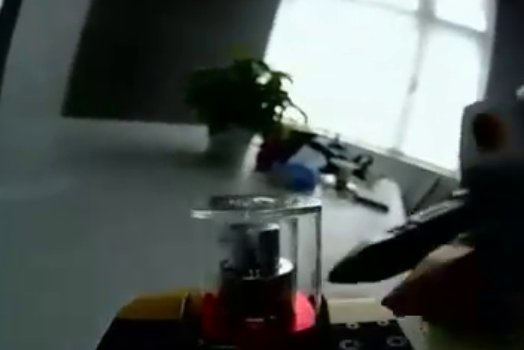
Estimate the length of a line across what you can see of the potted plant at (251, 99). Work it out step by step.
Physical size ~ 29.1 cm
Edges: (201, 121), (287, 85)
Size in the image = sqrt((287 - 201)**2 + (121 - 85)**2) = 93 px
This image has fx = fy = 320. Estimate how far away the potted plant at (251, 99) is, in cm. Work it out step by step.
Depth = focal length * physical size / size in the image = 320 * 29.1 / 93 = 100.1 cm
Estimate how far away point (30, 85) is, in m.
2.145
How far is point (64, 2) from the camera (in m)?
2.082
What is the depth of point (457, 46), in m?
1.786
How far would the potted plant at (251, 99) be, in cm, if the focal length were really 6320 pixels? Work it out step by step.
Depth = focal length * physical size / size in the image = 6320 * 29.1 / 93 = 1977.5 cm
